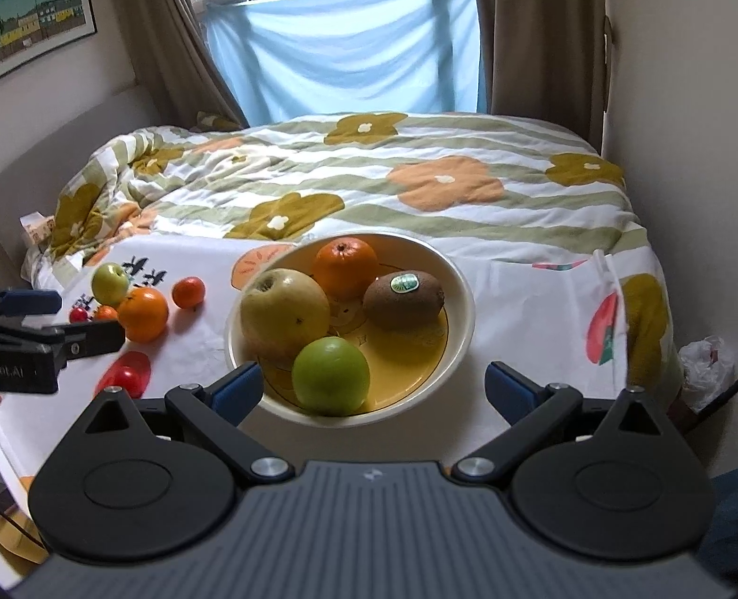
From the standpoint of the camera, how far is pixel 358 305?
0.31 metres

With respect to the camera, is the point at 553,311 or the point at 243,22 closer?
the point at 553,311

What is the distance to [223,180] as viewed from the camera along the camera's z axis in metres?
1.02

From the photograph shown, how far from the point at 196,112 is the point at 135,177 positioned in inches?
30.22

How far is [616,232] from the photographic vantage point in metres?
0.57

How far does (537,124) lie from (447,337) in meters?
1.12

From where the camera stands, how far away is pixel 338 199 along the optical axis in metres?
0.80

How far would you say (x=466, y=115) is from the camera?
41.27 inches

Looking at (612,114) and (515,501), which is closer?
(515,501)

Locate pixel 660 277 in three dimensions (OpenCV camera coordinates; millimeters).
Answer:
(539, -32, 482)

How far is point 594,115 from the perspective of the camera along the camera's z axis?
1000mm

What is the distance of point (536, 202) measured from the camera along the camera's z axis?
706mm

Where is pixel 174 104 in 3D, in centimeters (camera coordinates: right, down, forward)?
(-105.7, -103.9, 146.8)

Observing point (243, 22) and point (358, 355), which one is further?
point (243, 22)

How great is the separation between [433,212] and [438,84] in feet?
3.18

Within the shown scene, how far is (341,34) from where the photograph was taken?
1220 mm

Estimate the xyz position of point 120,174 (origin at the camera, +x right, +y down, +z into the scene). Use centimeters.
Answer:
(-91.3, -44.5, 99.1)

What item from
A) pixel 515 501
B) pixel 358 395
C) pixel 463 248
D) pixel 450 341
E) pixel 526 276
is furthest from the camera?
pixel 463 248

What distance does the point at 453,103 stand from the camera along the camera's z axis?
4.483 ft

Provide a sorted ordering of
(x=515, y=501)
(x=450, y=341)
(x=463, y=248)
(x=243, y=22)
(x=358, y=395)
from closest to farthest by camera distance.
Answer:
(x=515, y=501) → (x=358, y=395) → (x=450, y=341) → (x=463, y=248) → (x=243, y=22)

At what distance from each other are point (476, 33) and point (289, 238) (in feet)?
3.96

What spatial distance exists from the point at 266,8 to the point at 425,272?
166.8 cm

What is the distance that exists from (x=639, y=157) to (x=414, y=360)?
108.1 centimetres
